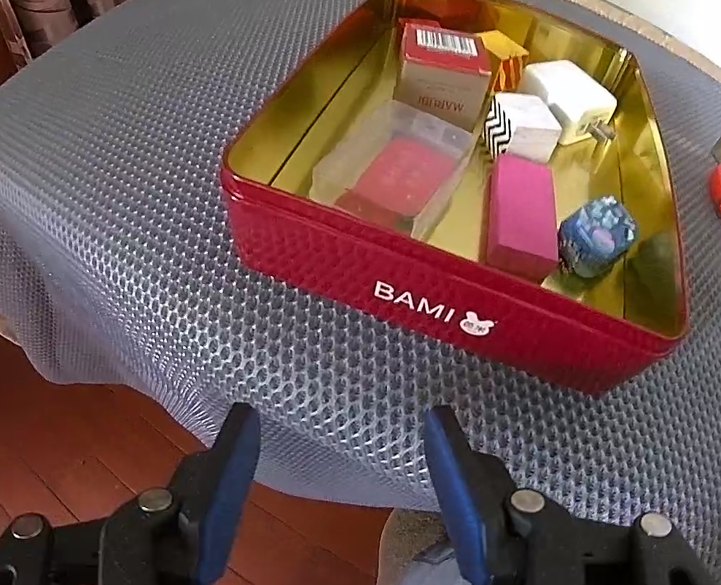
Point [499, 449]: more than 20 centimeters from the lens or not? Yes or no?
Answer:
no
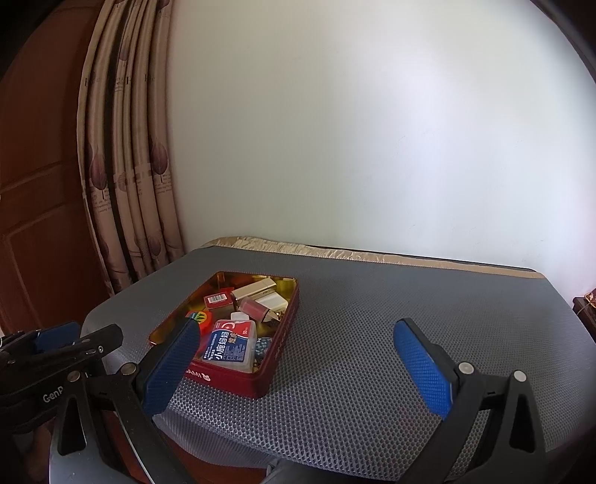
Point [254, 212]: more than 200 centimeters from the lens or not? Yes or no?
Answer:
no
